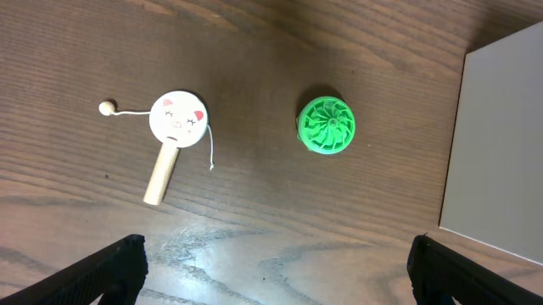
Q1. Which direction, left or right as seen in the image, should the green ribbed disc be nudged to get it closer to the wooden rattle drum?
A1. Left.

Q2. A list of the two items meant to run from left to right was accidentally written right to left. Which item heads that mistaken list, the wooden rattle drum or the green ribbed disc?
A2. The green ribbed disc.

